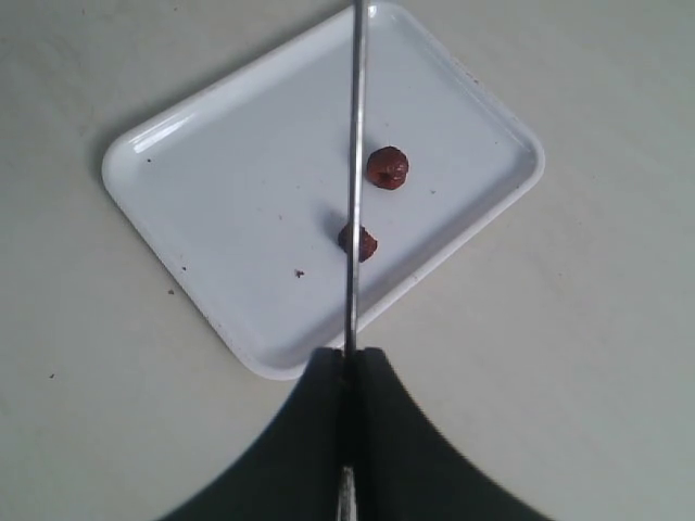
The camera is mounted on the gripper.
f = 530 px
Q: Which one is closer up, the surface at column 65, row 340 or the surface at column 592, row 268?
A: The surface at column 65, row 340
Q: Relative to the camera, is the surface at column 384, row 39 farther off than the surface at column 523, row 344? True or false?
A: True
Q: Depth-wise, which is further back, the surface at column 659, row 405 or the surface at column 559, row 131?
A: The surface at column 559, row 131
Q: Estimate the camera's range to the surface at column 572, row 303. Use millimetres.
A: 363 millimetres
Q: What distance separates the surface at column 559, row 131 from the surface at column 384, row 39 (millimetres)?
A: 154 millimetres
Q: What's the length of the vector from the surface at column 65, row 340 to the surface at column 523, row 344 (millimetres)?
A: 280 millimetres
